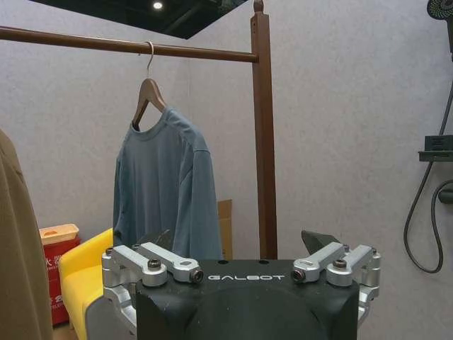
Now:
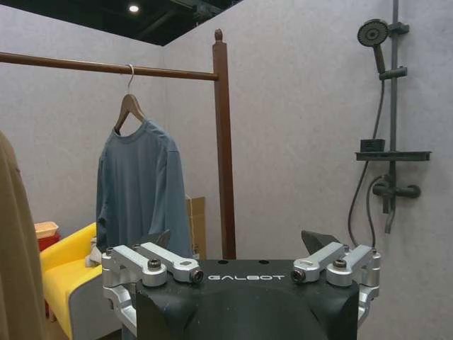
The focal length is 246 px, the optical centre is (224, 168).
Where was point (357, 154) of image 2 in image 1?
[420, 153]
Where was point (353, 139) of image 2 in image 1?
[412, 136]
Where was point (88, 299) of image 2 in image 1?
[107, 311]
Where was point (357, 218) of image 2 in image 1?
[416, 230]
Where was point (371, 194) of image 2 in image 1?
[438, 202]
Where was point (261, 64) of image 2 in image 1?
[296, 52]
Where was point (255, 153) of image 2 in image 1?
[289, 152]
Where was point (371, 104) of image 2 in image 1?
[439, 92]
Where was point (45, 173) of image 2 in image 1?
[66, 173]
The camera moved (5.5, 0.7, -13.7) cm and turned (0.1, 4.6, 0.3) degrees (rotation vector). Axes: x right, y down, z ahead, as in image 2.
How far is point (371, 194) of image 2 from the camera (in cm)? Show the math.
In image 1: (438, 202)
Lens distortion: small
Without the rotation = (438, 202) rotated by (-0.1, -4.6, -0.3) degrees = (406, 199)
Shift in x = 406 − 371 = 35 px
Pixels from centre = 406 − 224 = 182 px
Depth = (focal length × move right − pixels from centre × move ahead) ÷ shift = (246 × 5.5 − 182 × (-13.7)) ÷ 35 = (1353 − (-2493.4)) ÷ 35 = 3846.4 ÷ 35 = 109.9 cm
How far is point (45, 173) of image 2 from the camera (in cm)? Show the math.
In image 1: (66, 173)
Lens distortion: small
Without the rotation = (66, 173) rotated by (-0.1, -4.6, -0.3) degrees = (37, 175)
Shift in x = 37 − 45 = -8 px, too small to triangulate
Estimated depth ≈ 165.0 cm
